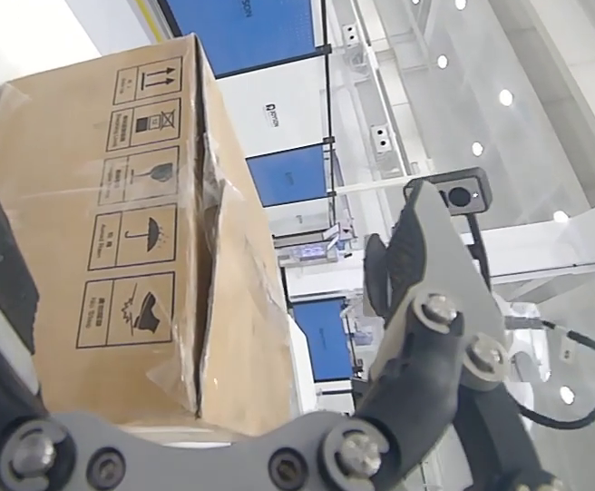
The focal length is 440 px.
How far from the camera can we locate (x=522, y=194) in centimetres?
623.3

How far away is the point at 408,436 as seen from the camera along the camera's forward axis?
0.243ft

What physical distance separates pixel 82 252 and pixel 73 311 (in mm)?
31

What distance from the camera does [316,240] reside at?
636.3cm

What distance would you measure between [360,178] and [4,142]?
22.071ft

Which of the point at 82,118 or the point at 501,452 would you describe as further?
the point at 82,118

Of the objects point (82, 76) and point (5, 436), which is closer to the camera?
point (5, 436)

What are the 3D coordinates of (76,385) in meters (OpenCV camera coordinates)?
(-0.096, 0.064, 0.188)

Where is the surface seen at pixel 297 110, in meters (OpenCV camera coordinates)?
(0.020, -1.195, 3.830)

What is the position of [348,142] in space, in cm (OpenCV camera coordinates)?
(78.6, -156.1, 672.5)

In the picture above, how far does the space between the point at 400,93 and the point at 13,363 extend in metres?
7.593

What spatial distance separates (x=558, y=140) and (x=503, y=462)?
21.068ft

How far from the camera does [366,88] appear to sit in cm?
673.3

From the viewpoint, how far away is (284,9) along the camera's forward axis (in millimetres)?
2708

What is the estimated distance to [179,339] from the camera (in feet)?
0.636

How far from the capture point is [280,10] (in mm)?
2715

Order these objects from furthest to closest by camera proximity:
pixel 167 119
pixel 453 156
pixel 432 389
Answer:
pixel 453 156 > pixel 167 119 > pixel 432 389

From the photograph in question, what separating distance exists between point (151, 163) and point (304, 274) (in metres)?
6.455

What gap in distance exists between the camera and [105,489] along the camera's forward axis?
6.1 cm

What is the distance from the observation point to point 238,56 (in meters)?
3.035

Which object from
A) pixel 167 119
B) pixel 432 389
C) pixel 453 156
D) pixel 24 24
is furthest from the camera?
pixel 453 156

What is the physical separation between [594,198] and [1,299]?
21.053 ft
